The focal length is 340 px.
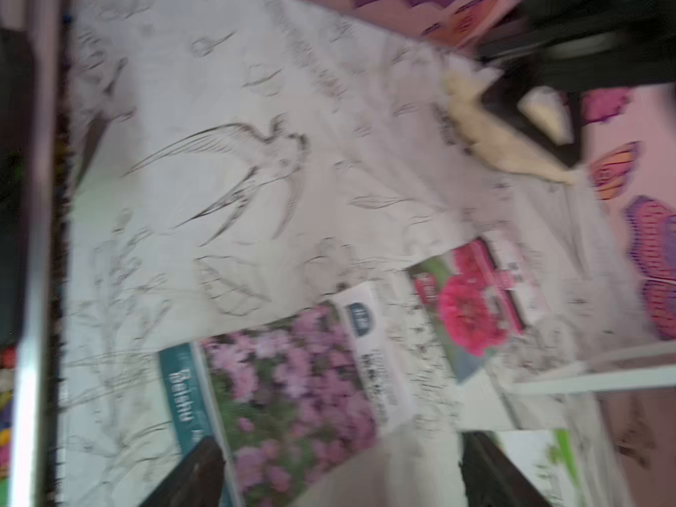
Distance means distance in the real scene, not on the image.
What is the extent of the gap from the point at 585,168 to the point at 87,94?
2.290 ft

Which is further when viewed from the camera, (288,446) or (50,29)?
(50,29)

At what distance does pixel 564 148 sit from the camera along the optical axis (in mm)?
212

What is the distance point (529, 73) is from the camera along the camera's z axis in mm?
193

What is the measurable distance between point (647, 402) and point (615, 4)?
0.515m

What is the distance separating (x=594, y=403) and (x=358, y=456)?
1.039ft

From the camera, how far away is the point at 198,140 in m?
0.277

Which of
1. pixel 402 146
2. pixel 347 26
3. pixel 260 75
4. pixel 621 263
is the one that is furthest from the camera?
pixel 621 263

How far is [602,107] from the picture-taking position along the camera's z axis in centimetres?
59.0

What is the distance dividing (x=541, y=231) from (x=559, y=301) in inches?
3.60

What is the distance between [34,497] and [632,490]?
53.1cm

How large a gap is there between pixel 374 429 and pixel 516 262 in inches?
10.31

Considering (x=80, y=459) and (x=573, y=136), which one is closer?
(x=80, y=459)

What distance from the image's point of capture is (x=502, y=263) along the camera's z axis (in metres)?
0.388

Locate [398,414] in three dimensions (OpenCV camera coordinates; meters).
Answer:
(0.048, 0.121, 0.269)

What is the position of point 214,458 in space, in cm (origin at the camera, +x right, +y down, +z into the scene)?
(-3.3, 5.1, 8.9)

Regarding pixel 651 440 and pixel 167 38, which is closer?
pixel 167 38

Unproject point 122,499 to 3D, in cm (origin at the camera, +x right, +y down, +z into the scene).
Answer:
(-11.6, 12.5, 18.2)

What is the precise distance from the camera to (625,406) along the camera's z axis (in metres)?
0.410

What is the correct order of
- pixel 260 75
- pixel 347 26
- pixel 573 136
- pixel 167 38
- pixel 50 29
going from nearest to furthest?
pixel 573 136 → pixel 50 29 → pixel 167 38 → pixel 260 75 → pixel 347 26

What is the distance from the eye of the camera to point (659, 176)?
1.714 feet

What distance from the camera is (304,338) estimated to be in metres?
0.255

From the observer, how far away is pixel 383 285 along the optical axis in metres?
0.309
